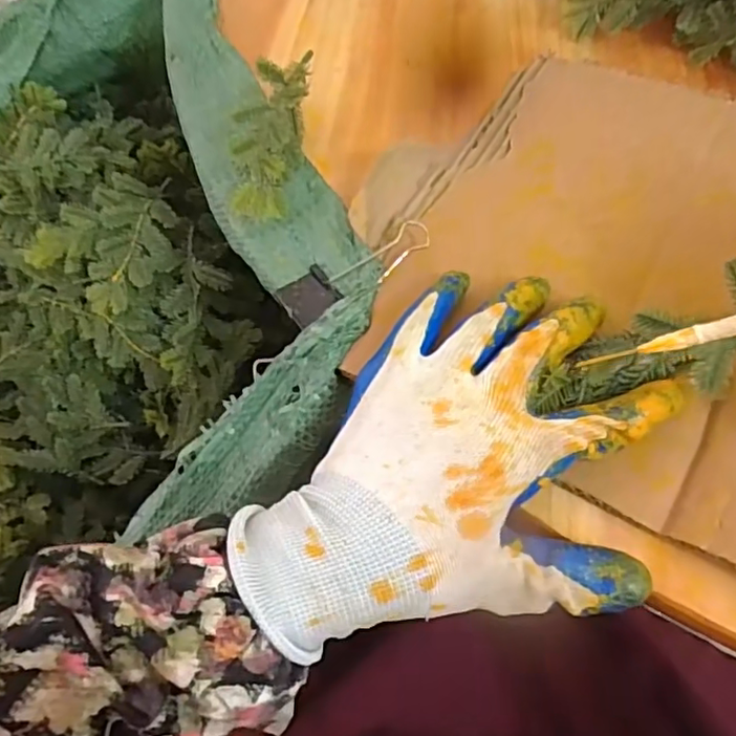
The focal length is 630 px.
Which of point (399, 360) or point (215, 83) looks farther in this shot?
point (215, 83)

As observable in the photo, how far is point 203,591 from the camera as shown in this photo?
22.8 centimetres

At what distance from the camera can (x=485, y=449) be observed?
0.808 feet

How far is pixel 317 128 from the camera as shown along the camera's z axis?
393 mm

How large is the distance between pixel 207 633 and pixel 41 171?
45.6cm

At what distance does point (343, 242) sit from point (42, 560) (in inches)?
8.15

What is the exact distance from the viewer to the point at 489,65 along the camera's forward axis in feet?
1.35

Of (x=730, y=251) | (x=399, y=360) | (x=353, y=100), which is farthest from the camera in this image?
(x=353, y=100)

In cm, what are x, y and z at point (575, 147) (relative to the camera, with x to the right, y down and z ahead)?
(11.8, -12.6, 36.1)

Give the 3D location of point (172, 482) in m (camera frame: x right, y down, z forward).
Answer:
(-0.101, 0.059, 0.327)

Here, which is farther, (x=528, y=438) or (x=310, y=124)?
(x=310, y=124)

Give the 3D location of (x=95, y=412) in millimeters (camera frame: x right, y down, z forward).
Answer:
(-216, 35, 502)

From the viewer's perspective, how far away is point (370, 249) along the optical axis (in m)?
0.34

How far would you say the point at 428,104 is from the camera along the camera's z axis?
397 mm

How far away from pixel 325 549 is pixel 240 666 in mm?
48

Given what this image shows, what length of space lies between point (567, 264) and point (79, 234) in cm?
36.1

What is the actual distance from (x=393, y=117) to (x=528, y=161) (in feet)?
0.30

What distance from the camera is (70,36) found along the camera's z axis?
58.1 cm

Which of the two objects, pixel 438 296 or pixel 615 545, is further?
pixel 438 296

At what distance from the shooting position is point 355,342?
12.42 inches

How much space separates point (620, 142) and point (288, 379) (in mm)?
229

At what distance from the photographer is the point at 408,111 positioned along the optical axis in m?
0.39

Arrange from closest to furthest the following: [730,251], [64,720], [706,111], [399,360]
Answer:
[64,720], [399,360], [730,251], [706,111]
